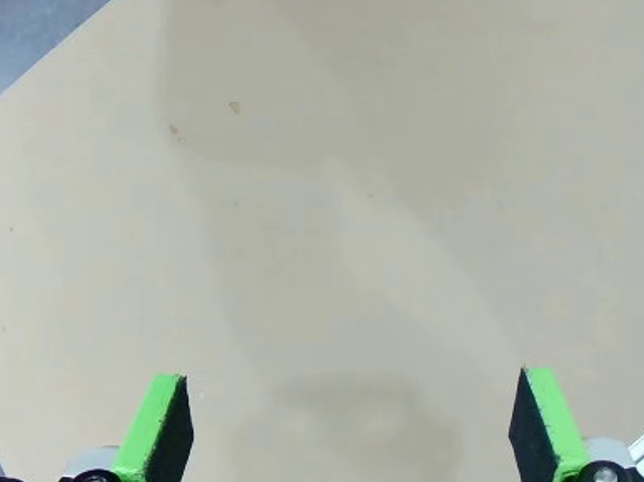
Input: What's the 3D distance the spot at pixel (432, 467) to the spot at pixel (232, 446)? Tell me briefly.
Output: Just about 15.5 cm.
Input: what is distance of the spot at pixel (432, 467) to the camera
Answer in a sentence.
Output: Its depth is about 42.2 cm.
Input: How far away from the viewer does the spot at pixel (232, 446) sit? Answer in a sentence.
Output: The depth is 45.5 cm.
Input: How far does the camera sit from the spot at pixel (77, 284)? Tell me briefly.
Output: 50.3 cm from the camera.
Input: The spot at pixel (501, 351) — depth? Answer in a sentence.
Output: It's about 42.4 cm away.
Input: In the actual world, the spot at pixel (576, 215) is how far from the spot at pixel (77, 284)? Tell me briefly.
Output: Straight line: 41.8 cm.
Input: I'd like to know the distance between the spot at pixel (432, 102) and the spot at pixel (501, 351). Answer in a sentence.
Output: I get 19.7 cm.
